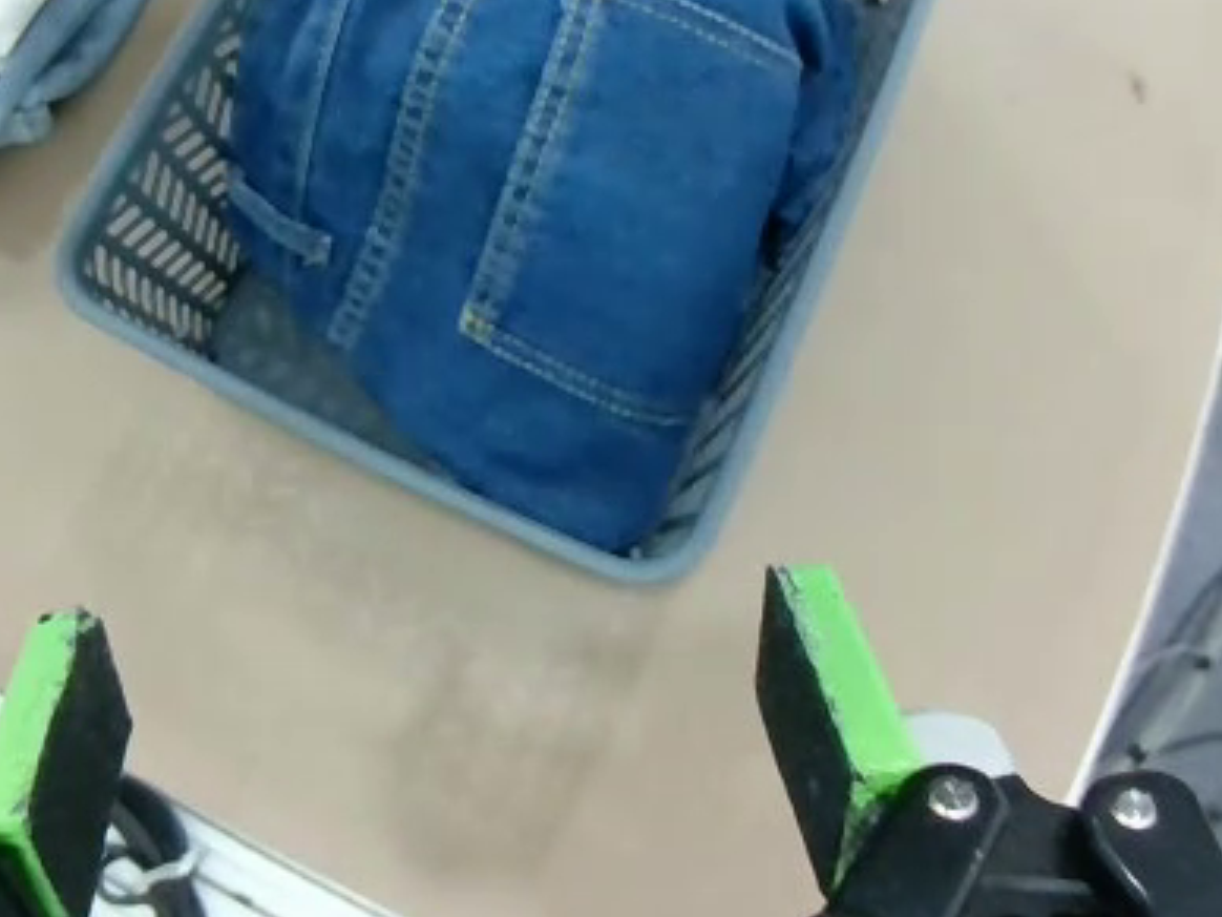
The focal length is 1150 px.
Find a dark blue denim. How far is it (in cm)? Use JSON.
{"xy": [543, 108], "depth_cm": 34.9}
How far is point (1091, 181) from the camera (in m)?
0.459
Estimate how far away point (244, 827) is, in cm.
41.9
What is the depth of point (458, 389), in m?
0.393
